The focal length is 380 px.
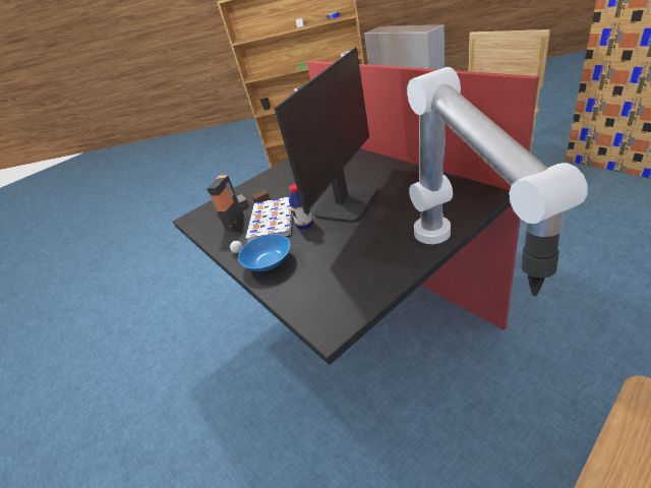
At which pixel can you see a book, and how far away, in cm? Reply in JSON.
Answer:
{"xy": [271, 219], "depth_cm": 134.8}

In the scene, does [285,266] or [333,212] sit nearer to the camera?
[285,266]

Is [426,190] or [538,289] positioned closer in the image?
[538,289]

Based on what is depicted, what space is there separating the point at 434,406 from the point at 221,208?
3.464 ft

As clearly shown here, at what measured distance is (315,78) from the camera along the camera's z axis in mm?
1072

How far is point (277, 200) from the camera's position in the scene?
1440mm

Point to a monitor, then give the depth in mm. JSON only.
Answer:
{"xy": [328, 139], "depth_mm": 1177}

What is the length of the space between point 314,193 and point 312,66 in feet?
2.57

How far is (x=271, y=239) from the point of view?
1.23m

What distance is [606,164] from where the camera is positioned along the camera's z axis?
2314mm

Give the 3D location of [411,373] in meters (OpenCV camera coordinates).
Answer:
(0.345, 0.521, 1.542)

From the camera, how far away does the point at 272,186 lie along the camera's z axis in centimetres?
158.1

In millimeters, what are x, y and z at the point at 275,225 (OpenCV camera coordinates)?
(-172, -64, 1312)

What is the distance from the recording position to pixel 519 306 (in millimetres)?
1688

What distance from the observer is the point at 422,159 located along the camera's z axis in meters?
0.96

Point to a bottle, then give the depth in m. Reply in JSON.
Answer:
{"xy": [297, 210], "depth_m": 1.249}

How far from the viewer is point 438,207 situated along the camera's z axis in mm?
1052

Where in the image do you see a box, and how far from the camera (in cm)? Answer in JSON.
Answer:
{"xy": [226, 201], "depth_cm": 133.5}

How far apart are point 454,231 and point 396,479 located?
2.731 ft

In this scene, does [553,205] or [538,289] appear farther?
[538,289]

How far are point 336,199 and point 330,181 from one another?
0.13m
